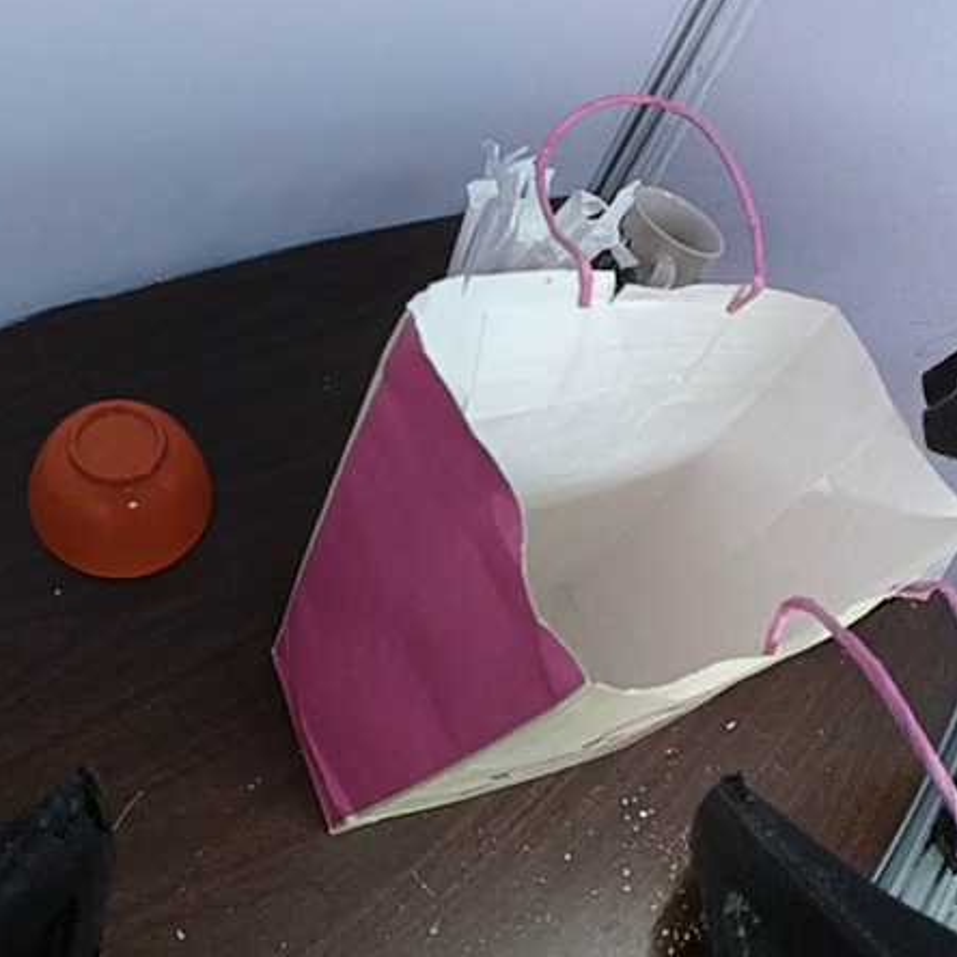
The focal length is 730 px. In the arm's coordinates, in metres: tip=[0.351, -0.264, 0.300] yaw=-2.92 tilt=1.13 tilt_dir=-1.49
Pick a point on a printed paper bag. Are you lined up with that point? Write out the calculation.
Printed paper bag: at (583, 498)
Going straight down, the gripper lands at: (246, 912)
Gap right in the picture ≈ 0.125 m
Gap up in the picture ≈ 0.177 m
Picture right, in the arm's axes = (cos(yaw), sin(yaw)) = (cos(-2.92), sin(-2.92)) = (-0.976, -0.220)
Picture up, in the arm's axes = (-sin(yaw), cos(yaw)) = (0.220, -0.976)
Move = gap right · picture right + gap up · picture up = 0.125 · (-0.976, -0.220) + 0.177 · (0.220, -0.976) = (-0.083, -0.200) m
New position = tip + move = (0.351, -0.264) + (-0.083, -0.200) = (0.268, -0.464) m
Distance to move = √((-0.083)² + (-0.200)²) = 0.217 m
Lined up (within 0.02 m)? 0.217 ≥ 0.02, so no
